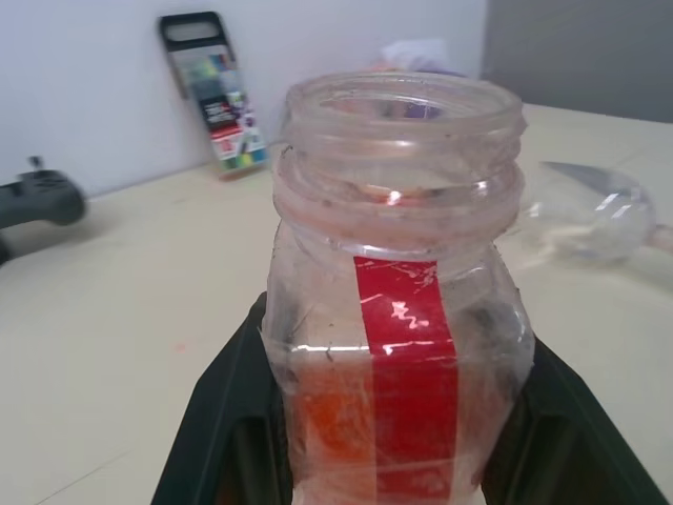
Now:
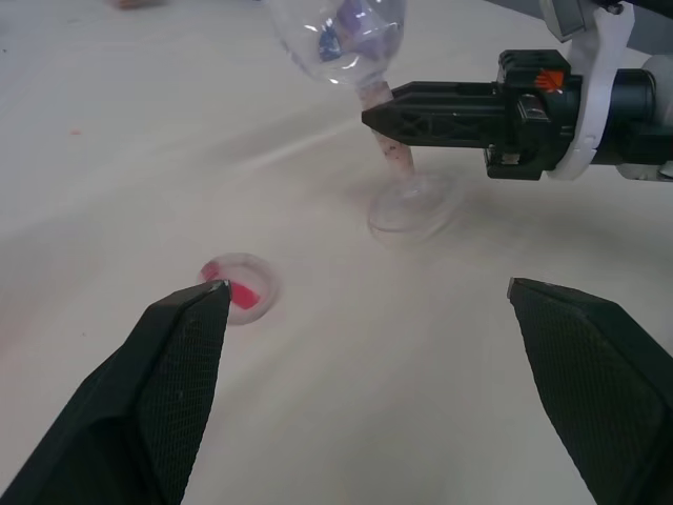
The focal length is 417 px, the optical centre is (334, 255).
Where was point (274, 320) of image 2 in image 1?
out of view
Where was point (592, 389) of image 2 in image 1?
on the gripper
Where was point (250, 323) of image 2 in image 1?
out of view
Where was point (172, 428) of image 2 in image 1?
on the gripper
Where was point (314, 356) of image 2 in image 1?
out of view
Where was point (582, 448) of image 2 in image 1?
on the gripper
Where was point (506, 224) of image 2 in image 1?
out of view
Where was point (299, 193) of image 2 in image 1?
hidden
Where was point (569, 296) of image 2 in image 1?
on the gripper
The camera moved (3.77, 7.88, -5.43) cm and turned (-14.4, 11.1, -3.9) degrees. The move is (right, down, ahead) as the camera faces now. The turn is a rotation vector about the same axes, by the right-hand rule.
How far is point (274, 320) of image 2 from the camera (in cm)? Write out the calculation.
Match in image 1: out of view, so can't triangulate
Depth ≈ 21.1 cm
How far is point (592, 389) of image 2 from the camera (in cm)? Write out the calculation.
Match in image 1: it moves with the camera, so can't triangulate
Depth ≈ 7.1 cm
